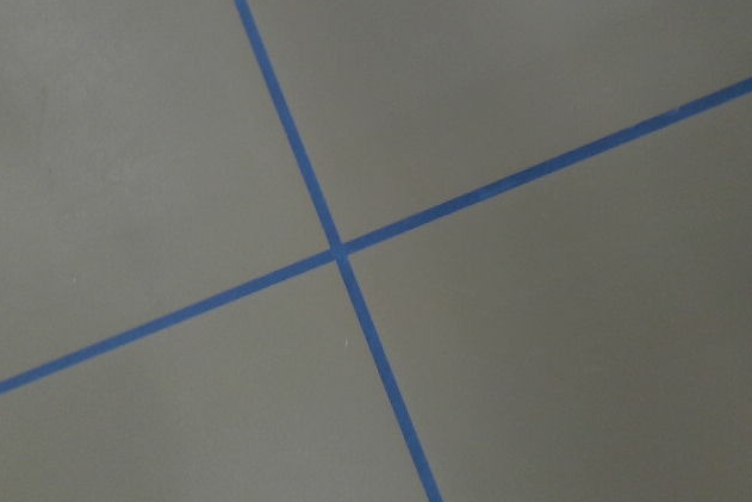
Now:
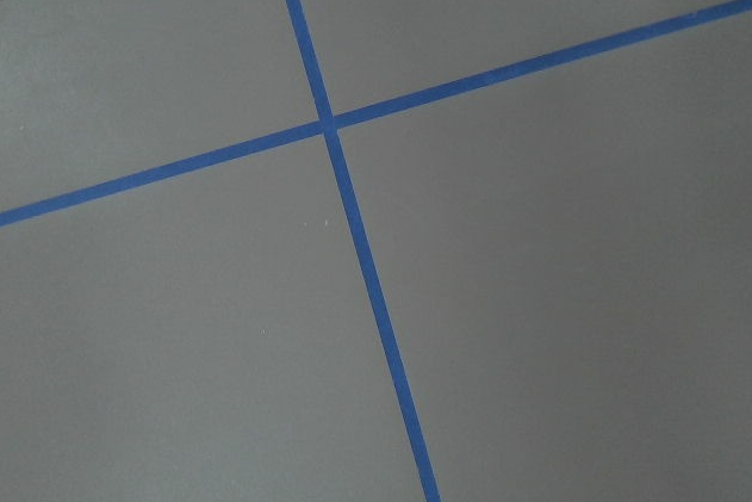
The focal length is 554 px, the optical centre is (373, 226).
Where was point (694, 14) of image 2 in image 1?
[676, 110]
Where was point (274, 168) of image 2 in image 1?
[294, 297]
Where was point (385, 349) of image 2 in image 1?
[414, 462]
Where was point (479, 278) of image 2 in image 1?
[497, 385]
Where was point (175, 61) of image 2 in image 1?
[199, 208]
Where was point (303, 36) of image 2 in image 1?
[308, 173]
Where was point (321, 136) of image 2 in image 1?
[333, 263]
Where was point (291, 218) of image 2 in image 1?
[313, 342]
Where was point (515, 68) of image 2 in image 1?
[507, 181]
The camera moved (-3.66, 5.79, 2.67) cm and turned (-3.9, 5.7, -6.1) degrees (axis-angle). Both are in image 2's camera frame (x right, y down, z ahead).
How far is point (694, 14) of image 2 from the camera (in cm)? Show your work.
Match in image 1: (676, 110)
Lens distortion: small
With the camera's turn undone = (676, 110) rotated by (3.9, -5.7, 6.1) degrees = (624, 106)
Shift in y = 106 - 14 = 92 px
Pixels from centre = 106 - 226 = -120 px
Depth = (focal length · move down - pixels from centre · move ahead) / shift = (554 · 5.79 - (-120) · 2.67) / 92 = (3207.66 - (-320.4)) / 92 = 3528.06 / 92 = 38.3 cm
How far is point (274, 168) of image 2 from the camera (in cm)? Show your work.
Match in image 1: (294, 297)
Lens distortion: small
With the camera's turn undone = (294, 297) rotated by (3.9, -5.7, 6.1) degrees = (232, 248)
Shift in y = 248 - 168 = 80 px
Pixels from centre = 248 - 226 = 22 px
Depth = (focal length · move down - pixels from centre · move ahead) / shift = (554 · 5.79 - 22 · 2.67) / 80 = (3207.66 - 58.74) / 80 = 3148.92 / 80 = 39.4 cm
